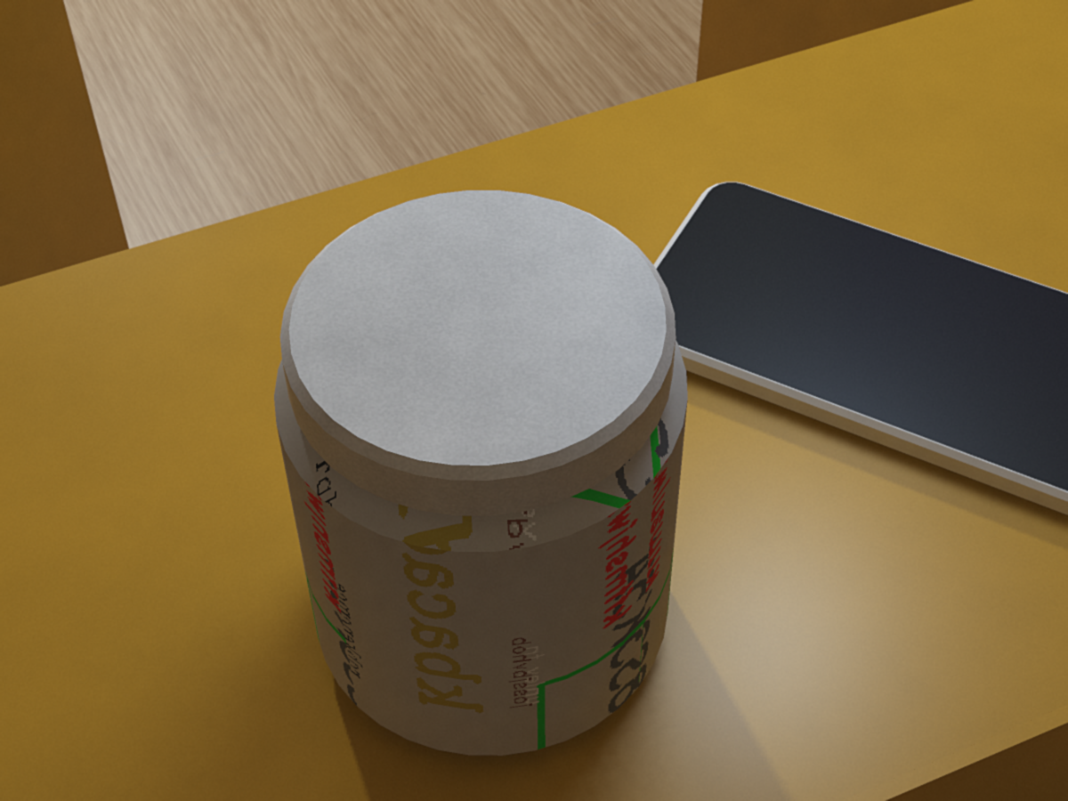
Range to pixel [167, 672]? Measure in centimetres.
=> 41.0
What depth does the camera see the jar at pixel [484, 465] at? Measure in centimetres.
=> 31.6
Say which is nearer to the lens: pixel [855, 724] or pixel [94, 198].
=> pixel [855, 724]
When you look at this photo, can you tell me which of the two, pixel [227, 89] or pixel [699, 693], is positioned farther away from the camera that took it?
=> pixel [227, 89]
